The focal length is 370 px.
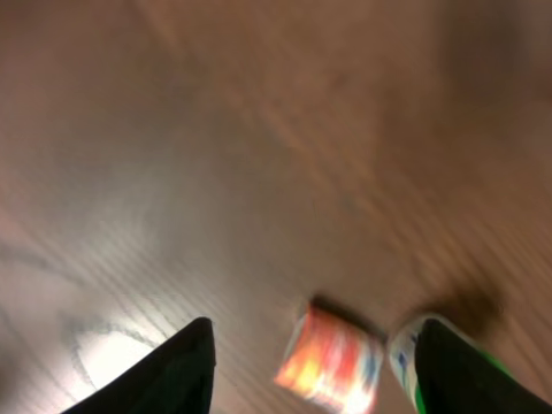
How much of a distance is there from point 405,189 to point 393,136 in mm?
44

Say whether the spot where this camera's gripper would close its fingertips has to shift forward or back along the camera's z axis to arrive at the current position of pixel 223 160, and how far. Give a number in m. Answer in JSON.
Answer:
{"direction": "forward", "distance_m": 0.202}

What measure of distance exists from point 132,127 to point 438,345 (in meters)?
0.275

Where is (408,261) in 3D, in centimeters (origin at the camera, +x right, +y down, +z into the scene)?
(11.2, 4.6, 30.5)

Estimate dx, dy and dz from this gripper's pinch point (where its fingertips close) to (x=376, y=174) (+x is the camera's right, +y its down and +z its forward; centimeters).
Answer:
(7.3, -6.1, 20.3)

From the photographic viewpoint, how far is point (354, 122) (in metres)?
0.293

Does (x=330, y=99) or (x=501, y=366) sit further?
(x=501, y=366)

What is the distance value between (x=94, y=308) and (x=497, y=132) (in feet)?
1.170

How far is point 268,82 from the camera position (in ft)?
0.952

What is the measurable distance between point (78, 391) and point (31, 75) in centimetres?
24.7

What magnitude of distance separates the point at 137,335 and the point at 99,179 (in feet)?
0.414

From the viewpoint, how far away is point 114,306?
308 mm

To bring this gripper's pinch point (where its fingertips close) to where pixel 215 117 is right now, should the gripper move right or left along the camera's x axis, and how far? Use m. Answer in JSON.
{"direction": "left", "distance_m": 0.054}

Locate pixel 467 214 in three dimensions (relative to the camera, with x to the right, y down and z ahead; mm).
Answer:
(162, 6, 301)

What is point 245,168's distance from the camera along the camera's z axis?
297 mm

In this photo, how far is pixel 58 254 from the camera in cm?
30.4

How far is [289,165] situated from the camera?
0.974ft

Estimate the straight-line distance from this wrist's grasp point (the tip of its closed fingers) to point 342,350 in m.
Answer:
0.221

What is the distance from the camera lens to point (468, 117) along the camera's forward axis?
29.3 cm

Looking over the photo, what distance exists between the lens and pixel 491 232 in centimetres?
30.2

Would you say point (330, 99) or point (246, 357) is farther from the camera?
point (246, 357)

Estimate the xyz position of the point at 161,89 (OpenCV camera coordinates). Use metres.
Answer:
(-0.085, -0.089, 0.291)

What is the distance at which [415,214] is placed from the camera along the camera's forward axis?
301 mm

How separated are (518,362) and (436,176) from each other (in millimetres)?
188
